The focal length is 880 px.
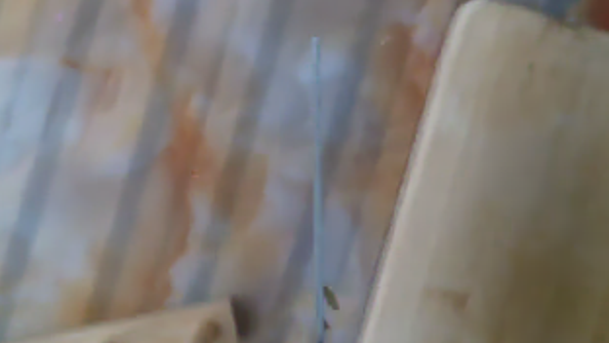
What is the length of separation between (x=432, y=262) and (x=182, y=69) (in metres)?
0.139

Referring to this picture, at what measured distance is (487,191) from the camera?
1.257ft

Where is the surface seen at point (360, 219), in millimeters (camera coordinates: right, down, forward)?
(25, 22, 400)

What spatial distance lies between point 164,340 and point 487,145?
0.541 feet

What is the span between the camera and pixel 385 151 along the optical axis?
1.308 ft

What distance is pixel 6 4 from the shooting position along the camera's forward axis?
0.387 meters

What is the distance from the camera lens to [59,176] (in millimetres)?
393

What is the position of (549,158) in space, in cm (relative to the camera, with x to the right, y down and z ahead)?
(10.8, -0.6, 38.4)

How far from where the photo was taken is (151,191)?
15.55 inches

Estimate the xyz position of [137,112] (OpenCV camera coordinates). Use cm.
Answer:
(-7.4, -2.6, 39.2)

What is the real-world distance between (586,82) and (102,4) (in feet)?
0.705

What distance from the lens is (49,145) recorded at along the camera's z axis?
39.2 centimetres

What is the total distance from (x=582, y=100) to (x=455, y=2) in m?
0.071

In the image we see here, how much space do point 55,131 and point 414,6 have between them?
16.9 cm

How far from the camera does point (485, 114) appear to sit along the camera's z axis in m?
0.381

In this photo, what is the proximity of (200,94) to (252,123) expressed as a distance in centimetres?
2.7

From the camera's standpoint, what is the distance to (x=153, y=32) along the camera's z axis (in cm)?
39.1

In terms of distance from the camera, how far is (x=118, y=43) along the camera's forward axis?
390 mm
